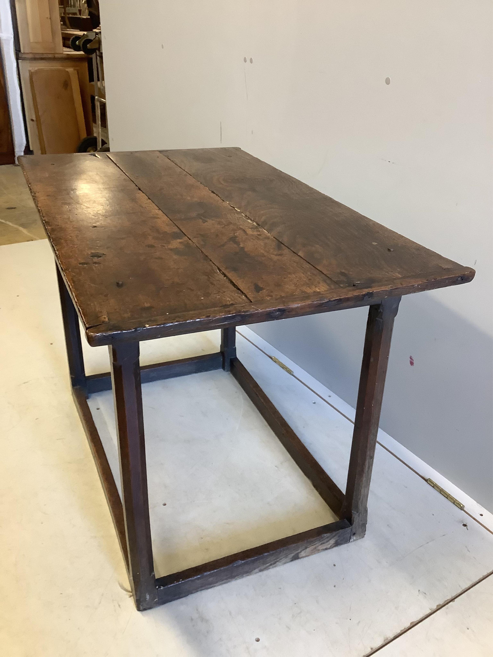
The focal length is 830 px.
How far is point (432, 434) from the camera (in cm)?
269.2
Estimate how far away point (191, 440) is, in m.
2.827
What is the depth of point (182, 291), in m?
1.893
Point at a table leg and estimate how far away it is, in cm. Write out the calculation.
Pixel: (134, 470)
Edges: (124, 342), (144, 608)
Apparent size = √((144 - 124)² + (608 - 342)²) = 267 px
Physical size ≈ 66.0 cm
Depth = focal length · physical size / apparent size = 830 · 66.0 / 267 = 205.2 cm
